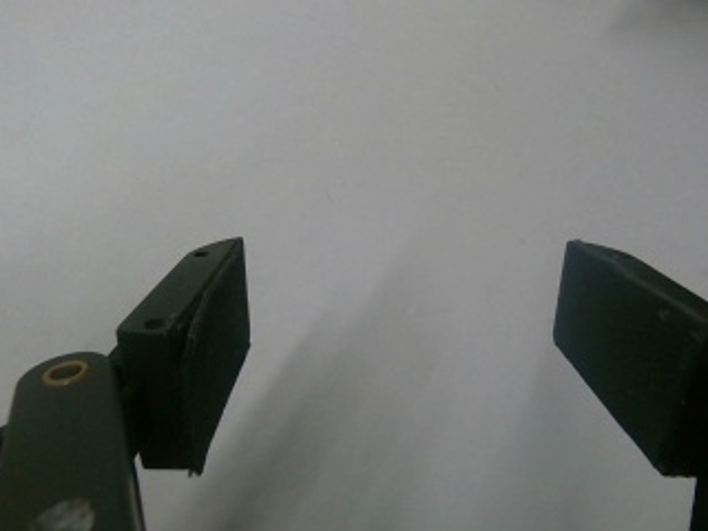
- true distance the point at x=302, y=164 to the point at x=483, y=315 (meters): 0.08
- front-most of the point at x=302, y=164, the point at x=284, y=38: point at x=302, y=164
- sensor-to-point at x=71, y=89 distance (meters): 0.18
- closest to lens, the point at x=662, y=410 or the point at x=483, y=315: point at x=662, y=410
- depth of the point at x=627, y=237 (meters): 0.17
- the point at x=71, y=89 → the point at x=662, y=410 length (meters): 0.21
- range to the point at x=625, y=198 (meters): 0.18
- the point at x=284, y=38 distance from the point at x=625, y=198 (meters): 0.16
